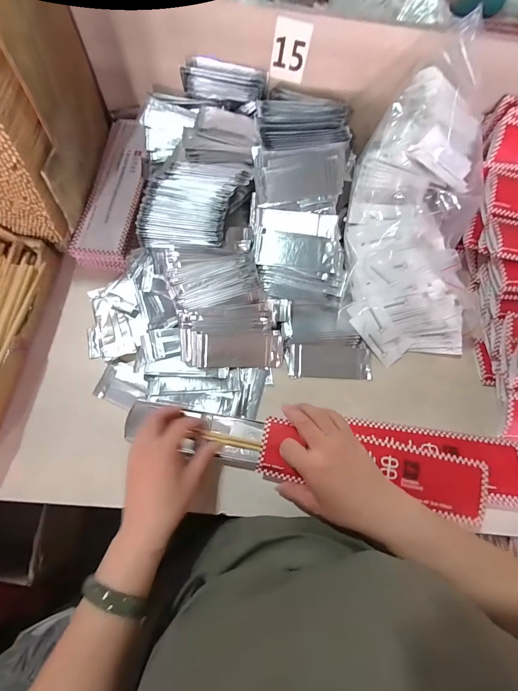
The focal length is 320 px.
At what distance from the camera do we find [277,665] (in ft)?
0.598

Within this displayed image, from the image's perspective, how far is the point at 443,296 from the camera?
472mm

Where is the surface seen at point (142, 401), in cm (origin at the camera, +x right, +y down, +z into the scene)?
(-16.0, 7.7, 43.1)

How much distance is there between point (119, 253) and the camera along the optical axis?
468 mm

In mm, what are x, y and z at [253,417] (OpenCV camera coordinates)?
(-8, 99, 437)

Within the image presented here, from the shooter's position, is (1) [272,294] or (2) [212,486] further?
(1) [272,294]

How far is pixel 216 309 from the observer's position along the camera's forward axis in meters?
0.442

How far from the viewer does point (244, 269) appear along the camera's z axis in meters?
0.443

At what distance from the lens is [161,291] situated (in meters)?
0.469

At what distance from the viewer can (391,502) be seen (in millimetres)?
317

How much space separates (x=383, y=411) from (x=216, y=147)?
455 mm

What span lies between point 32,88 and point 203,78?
0.758 ft

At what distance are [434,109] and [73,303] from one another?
56.7 cm

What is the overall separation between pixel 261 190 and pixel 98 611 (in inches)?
20.56

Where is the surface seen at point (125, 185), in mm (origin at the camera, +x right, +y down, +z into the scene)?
(-214, -255, 502)

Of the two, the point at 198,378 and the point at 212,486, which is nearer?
the point at 212,486

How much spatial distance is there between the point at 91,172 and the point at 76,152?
4.5 centimetres

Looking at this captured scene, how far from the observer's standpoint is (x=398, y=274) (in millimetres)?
457

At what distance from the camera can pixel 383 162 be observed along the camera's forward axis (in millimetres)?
431

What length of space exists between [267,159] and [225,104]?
0.467ft

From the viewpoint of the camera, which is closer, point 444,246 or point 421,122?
point 421,122
